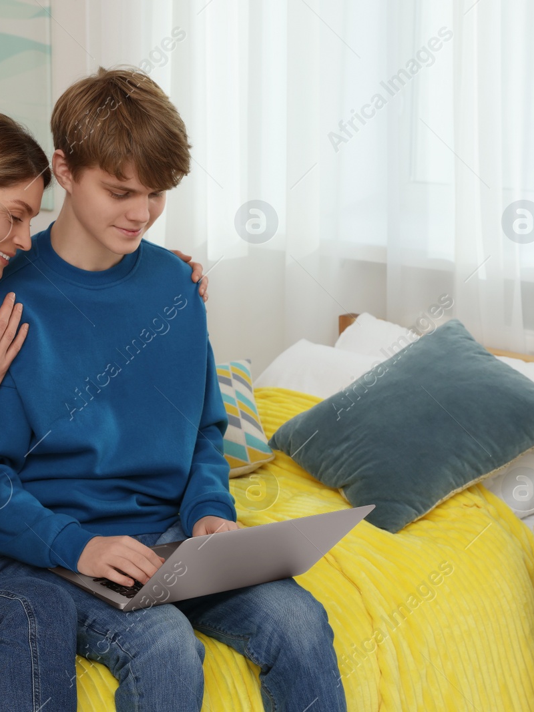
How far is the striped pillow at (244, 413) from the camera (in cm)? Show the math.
Opposite edges: (226, 363), (252, 471)
Physical span ≈ 21.9 cm
Span in pixels = sqrt((252 - 226)^2 + (471 - 363)^2) = 111 px
Focal length ≈ 980 px
Depth = focal length * physical span / span in pixels = 980 * 21.9 / 111 = 193.4 cm
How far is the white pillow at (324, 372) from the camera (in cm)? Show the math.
Opposite edges: (254, 385), (380, 360)
Physical span ≈ 27.6 cm
Span in pixels = sqrt((380 - 254)^2 + (385 - 360)^2) = 128 px
Depth = focal length * physical span / span in pixels = 980 * 27.6 / 128 = 211.3 cm
